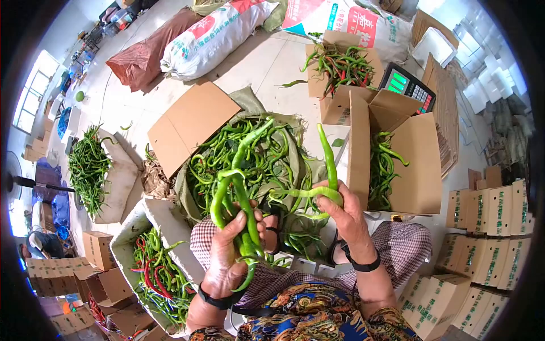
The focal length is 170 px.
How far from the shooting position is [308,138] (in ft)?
2.652

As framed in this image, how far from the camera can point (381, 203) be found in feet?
1.867

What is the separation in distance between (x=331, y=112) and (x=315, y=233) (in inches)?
20.95

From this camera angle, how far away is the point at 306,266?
696 mm

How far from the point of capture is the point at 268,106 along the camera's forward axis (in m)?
0.851

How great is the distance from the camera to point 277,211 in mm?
727

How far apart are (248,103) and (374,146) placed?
0.629 metres

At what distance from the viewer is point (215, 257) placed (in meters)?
0.241

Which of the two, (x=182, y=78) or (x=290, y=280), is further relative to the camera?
(x=182, y=78)

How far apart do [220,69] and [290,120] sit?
22.77 inches

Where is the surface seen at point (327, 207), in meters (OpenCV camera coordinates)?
(0.089, 0.056, 0.275)

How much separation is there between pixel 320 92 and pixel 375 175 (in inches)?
15.09

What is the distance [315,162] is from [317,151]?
61 millimetres

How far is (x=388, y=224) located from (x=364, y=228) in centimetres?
34.6

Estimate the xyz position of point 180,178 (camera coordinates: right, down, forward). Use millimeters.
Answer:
(-429, 24, 721)

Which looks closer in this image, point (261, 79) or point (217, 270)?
point (217, 270)

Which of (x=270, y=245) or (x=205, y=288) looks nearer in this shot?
(x=205, y=288)

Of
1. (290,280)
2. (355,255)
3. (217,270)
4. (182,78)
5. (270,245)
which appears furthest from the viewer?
(182,78)

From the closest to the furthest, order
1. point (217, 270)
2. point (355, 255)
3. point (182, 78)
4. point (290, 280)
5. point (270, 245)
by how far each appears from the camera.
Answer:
point (217, 270) < point (355, 255) < point (290, 280) < point (270, 245) < point (182, 78)

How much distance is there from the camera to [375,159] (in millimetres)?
592

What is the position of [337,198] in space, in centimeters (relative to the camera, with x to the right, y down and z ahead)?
(10.1, 4.0, 25.9)

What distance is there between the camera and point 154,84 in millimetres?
945

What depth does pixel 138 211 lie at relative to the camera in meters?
0.567
